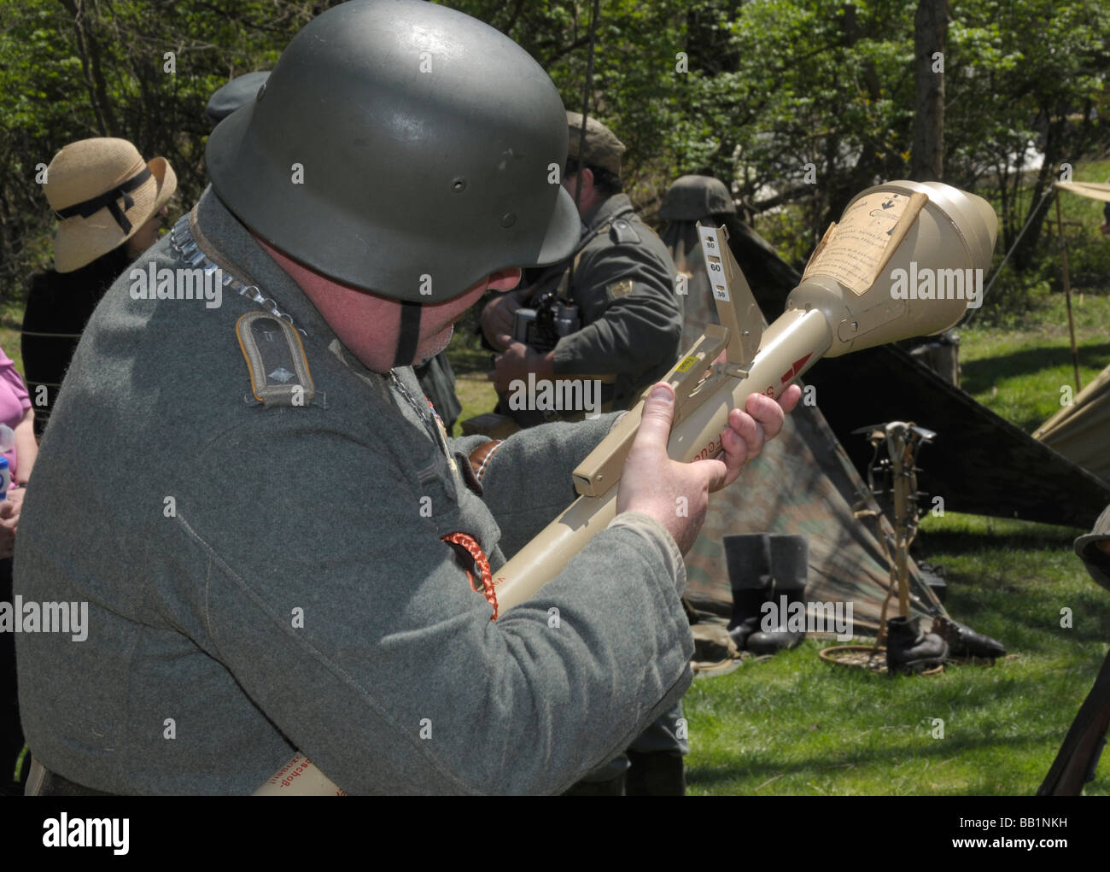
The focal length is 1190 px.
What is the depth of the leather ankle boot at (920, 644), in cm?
585.5
